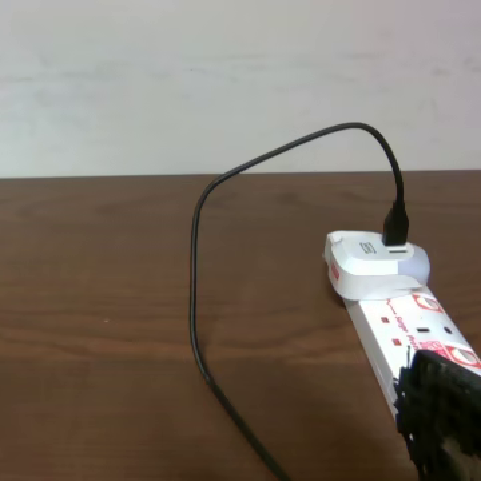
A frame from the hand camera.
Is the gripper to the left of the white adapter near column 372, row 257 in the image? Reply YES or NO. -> YES
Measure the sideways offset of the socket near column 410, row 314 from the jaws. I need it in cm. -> Should be 16.4 centimeters right.
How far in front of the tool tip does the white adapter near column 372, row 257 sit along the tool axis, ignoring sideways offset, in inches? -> Estimated 8.6 inches.
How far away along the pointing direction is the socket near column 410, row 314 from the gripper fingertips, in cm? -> Roughly 18.4 centimeters ahead of the tips.
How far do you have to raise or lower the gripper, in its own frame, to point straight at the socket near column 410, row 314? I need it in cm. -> The up/down offset of the socket near column 410, row 314 from the tool axis, in the end effector's frame, is 10.4 centimeters down.
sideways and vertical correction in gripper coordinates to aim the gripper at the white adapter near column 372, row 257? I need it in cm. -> It's 14.4 centimeters right and 7.6 centimeters down in the gripper's frame.
